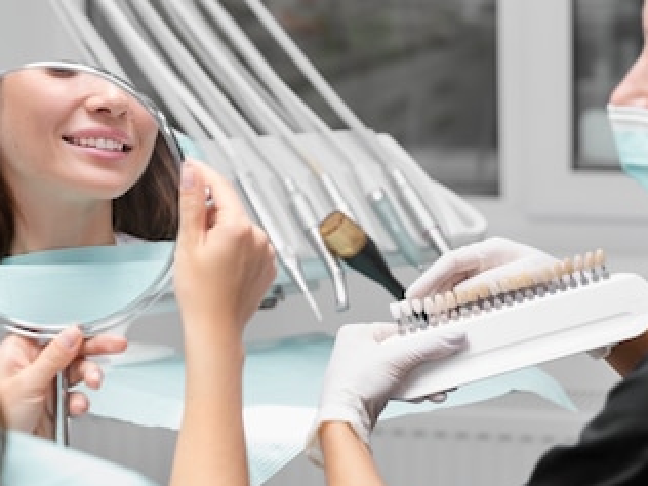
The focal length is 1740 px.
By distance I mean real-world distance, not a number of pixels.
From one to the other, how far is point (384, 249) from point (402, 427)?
543 mm

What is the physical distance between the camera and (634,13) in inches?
109

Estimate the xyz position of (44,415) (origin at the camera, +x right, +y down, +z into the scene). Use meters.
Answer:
(-0.25, 0.15, 1.55)

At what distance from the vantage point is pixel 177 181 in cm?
149

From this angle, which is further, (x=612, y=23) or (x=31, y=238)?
(x=612, y=23)

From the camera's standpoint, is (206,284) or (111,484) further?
(206,284)

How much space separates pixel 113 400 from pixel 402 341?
460 mm

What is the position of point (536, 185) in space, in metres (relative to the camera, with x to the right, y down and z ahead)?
(0.33, -0.09, 2.76)

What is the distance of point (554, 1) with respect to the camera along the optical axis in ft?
8.88

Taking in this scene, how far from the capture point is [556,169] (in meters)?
2.75

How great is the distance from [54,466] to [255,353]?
0.94 meters

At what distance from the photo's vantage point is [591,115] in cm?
278

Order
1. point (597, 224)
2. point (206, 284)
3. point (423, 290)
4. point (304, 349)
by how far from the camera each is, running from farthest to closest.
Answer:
point (597, 224) → point (304, 349) → point (423, 290) → point (206, 284)

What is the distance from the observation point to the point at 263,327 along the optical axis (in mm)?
2709

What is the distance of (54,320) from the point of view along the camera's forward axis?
1562 millimetres

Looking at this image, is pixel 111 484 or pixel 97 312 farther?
pixel 97 312

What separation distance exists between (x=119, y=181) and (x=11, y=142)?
101mm

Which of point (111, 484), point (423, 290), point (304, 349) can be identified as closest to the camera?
point (111, 484)

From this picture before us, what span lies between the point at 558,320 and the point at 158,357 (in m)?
0.68

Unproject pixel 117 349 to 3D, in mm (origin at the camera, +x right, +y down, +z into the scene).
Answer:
(-182, 94, 1533)

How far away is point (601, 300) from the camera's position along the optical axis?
4.70ft

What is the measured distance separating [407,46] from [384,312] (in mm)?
554

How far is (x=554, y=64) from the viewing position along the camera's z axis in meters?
2.72
